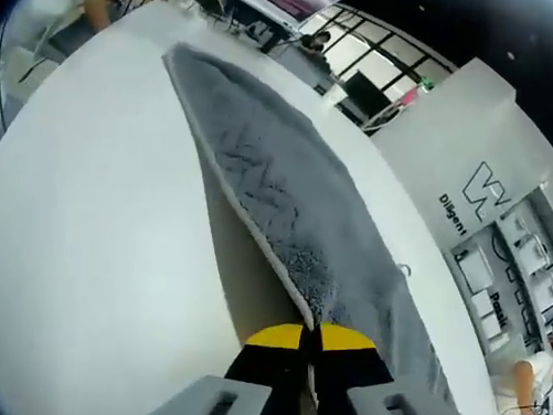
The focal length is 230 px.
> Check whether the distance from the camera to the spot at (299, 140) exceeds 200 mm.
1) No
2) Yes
2)
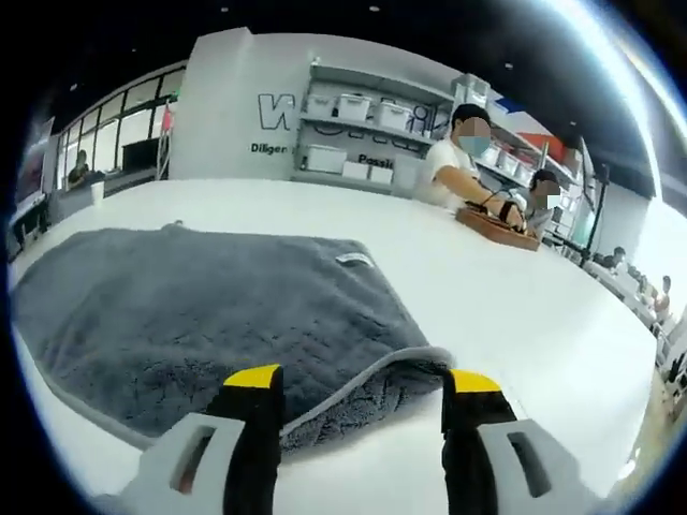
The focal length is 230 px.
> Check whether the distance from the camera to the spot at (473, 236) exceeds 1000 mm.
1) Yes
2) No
2)
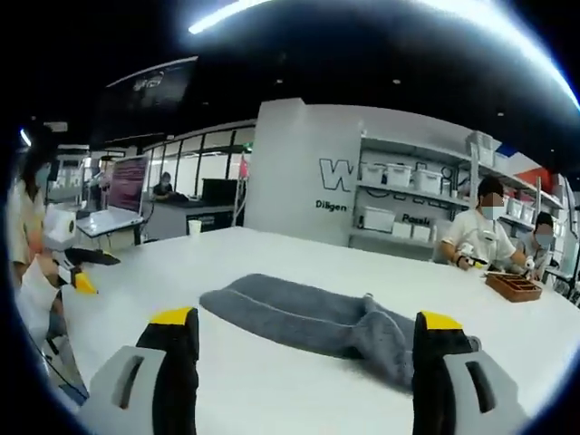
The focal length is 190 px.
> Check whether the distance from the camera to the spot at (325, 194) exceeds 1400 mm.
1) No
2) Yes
2)
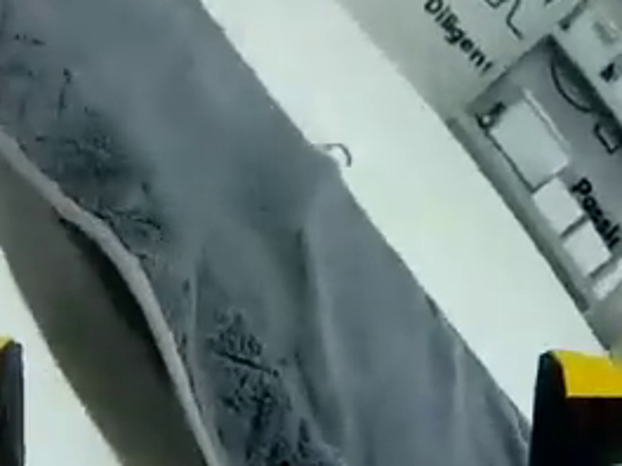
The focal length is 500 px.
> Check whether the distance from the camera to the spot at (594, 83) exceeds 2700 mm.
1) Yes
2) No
2)
